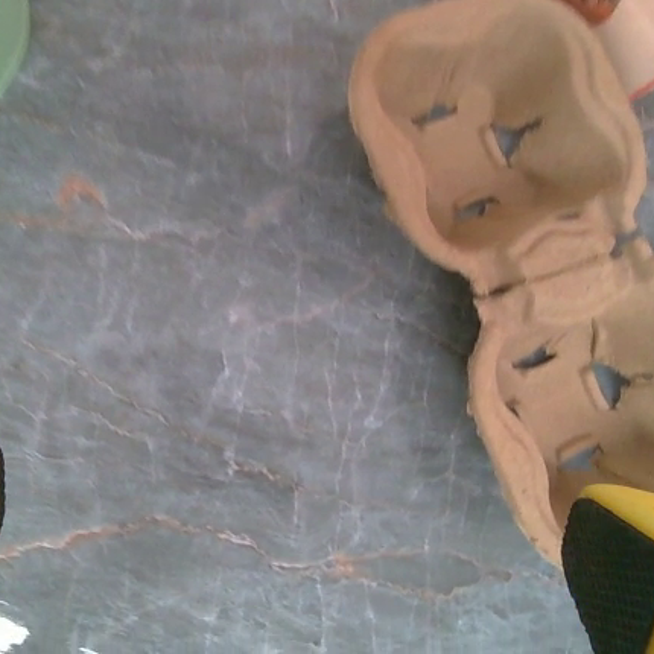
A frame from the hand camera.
Q1. If a spotlight crossed the photo starting at the left edge, would it light the brown pulp cup carrier at (496, 125) before or after lighting the centre?
A1. After

Q2. Trimming one side off the image so that the brown pulp cup carrier at (496, 125) stays in, which side goes, the right or left?
A2. Left

